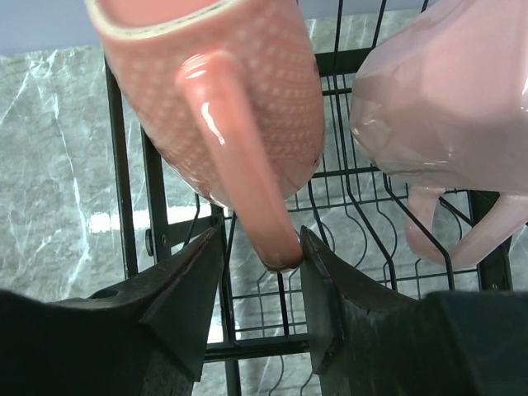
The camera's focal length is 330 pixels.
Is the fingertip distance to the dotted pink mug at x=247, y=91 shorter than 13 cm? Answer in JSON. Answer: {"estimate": true}
